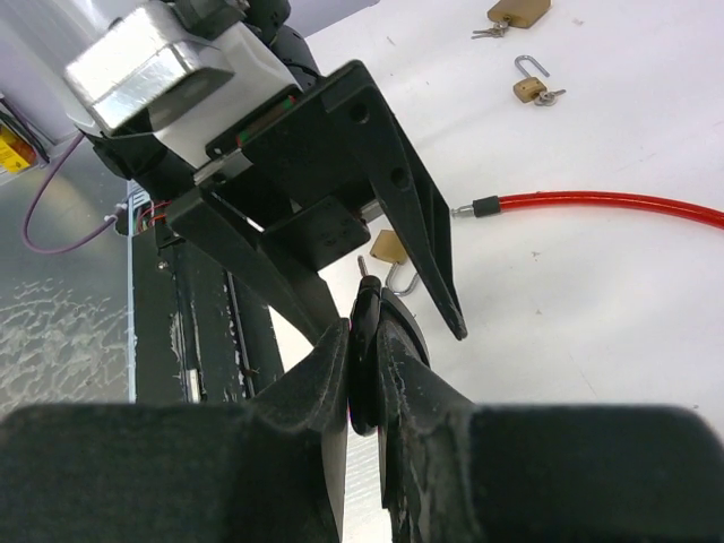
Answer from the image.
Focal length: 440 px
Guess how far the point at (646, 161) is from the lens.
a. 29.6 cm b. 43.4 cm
b.
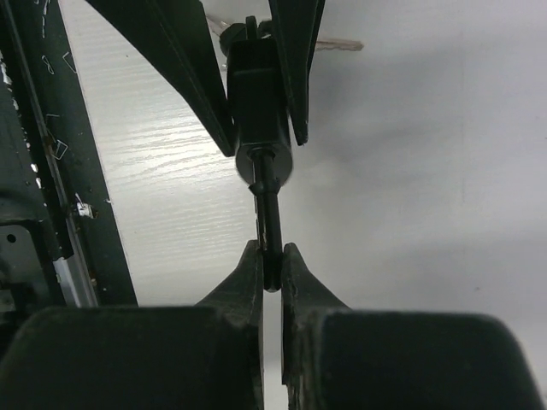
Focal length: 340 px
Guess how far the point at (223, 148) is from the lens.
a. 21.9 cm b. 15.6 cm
b.
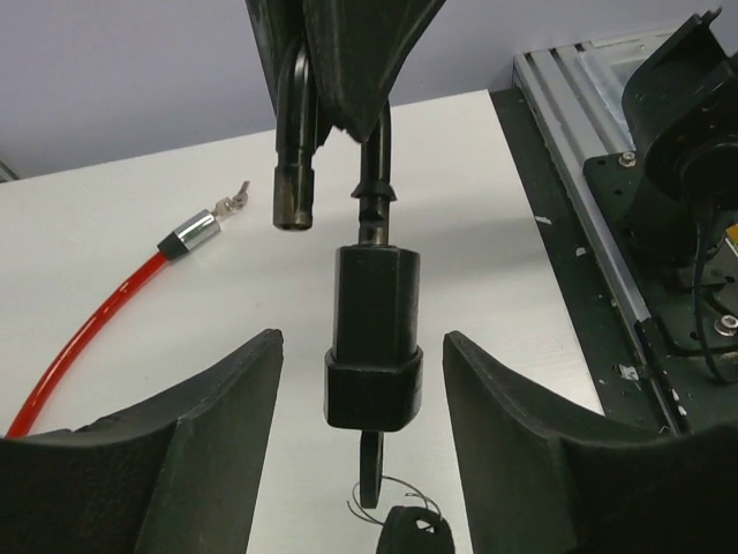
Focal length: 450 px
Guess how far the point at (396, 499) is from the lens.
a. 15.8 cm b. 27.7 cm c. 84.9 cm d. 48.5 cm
b.
